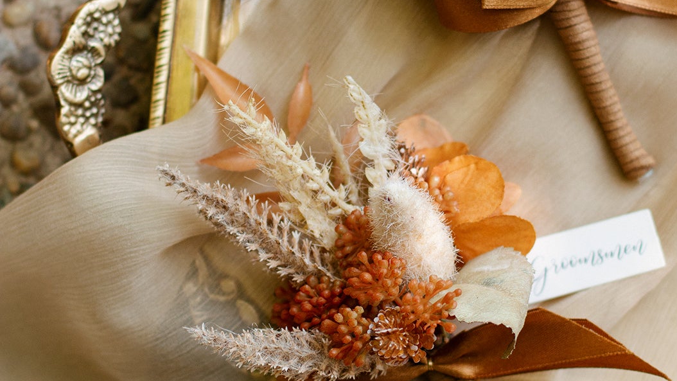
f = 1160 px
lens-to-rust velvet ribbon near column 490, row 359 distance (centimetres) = 28.5
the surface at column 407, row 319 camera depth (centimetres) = 26.5
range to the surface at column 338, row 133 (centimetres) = 30.0
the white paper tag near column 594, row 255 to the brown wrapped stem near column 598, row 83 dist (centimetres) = 4.6
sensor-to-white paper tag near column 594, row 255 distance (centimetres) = 31.3
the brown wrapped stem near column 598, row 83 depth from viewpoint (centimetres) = 31.3
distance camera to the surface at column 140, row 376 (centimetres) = 29.5
